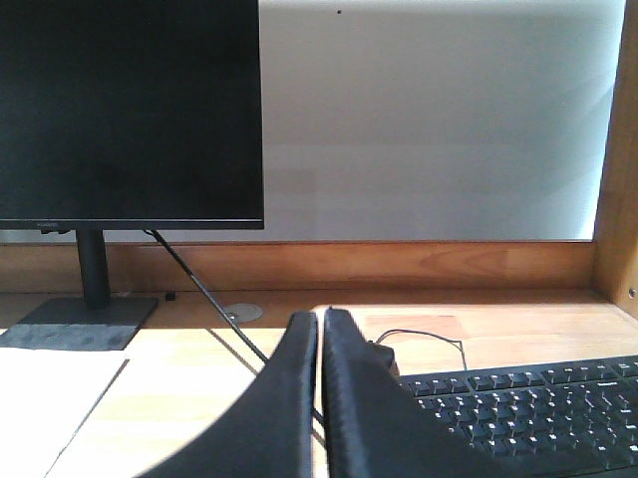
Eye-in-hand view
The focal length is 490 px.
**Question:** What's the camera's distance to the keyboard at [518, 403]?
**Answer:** 0.468 m

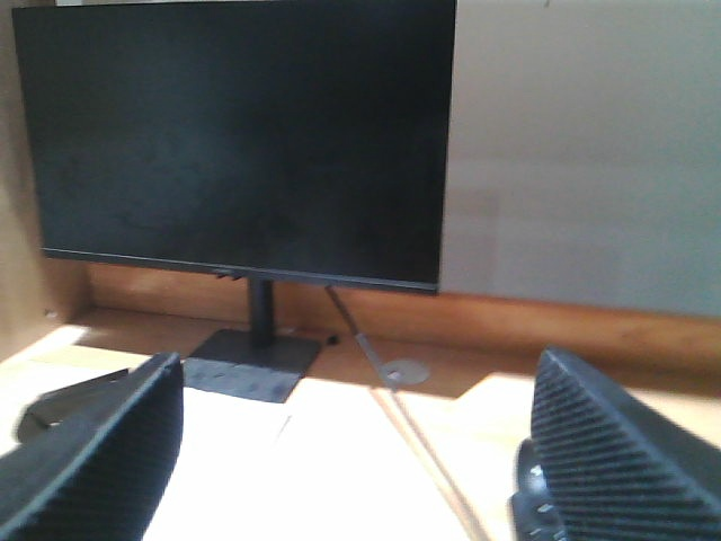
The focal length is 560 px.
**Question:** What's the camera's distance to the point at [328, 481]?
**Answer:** 0.566 m

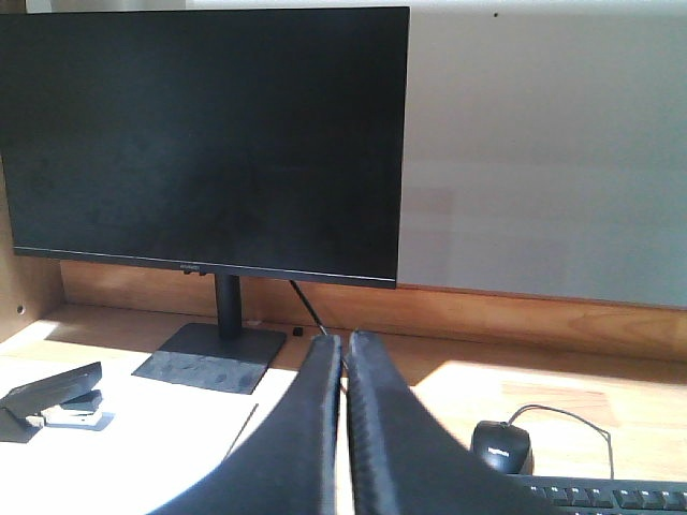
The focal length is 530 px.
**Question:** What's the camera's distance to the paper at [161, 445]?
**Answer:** 0.585 m

